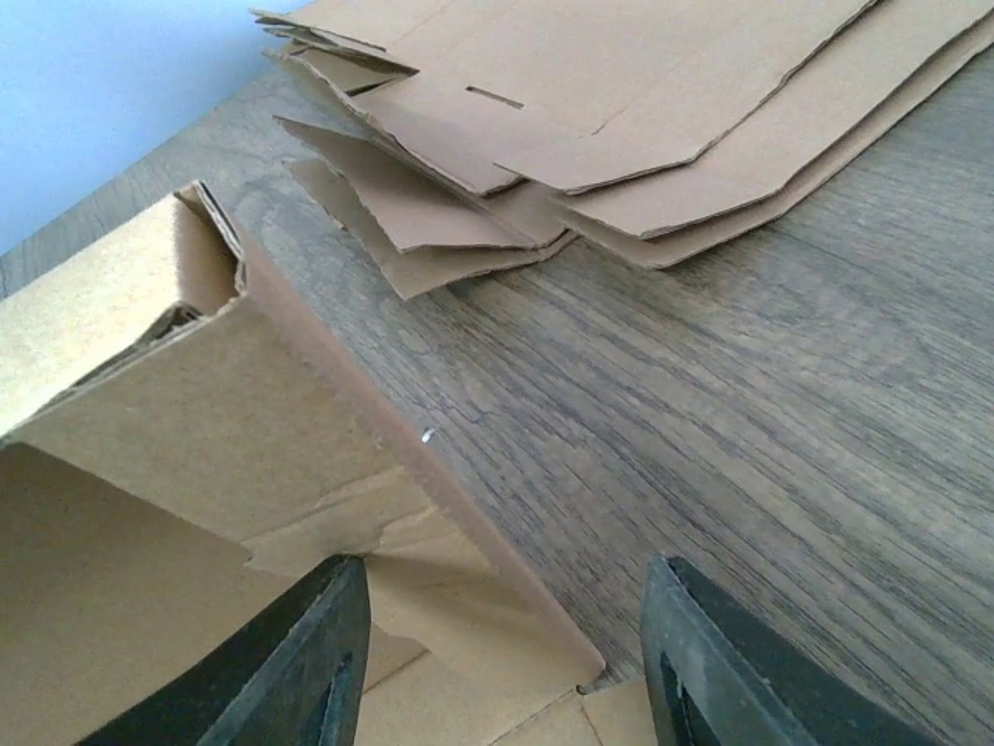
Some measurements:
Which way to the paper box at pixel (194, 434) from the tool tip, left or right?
Left, judging by the image.
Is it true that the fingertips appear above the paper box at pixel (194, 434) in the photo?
No.
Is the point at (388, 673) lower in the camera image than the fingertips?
Yes.
